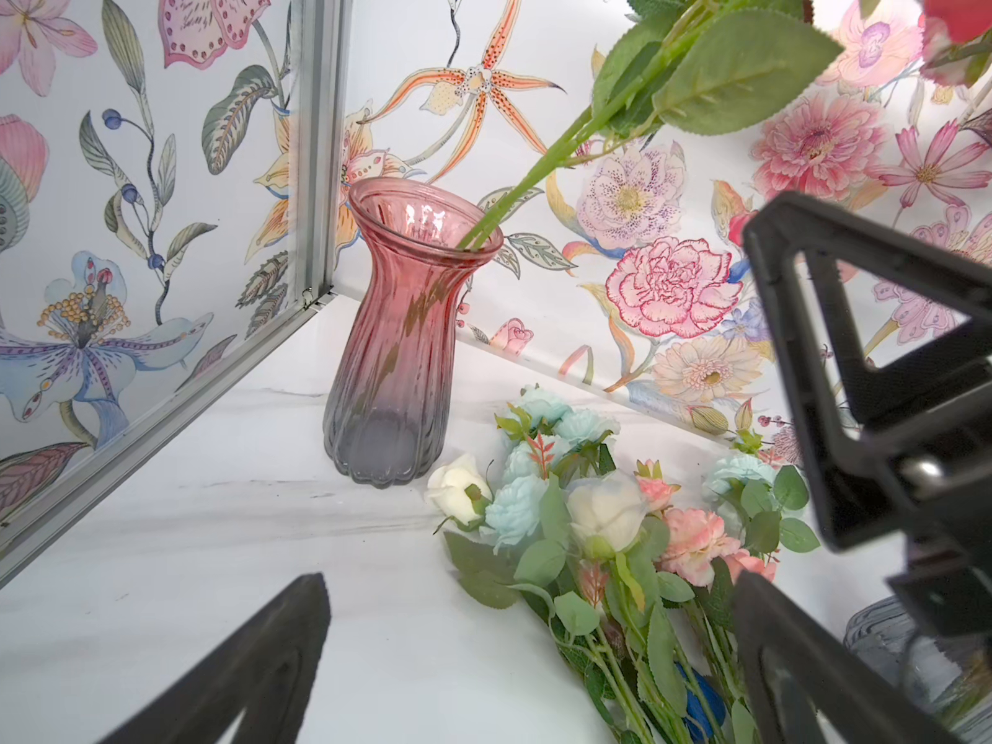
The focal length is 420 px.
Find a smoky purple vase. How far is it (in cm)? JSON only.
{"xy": [390, 394], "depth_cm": 31.2}
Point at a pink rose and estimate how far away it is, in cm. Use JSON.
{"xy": [671, 292], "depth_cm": 52.4}
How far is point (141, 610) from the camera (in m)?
0.24
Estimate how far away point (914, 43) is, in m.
0.38
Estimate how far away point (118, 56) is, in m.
0.27
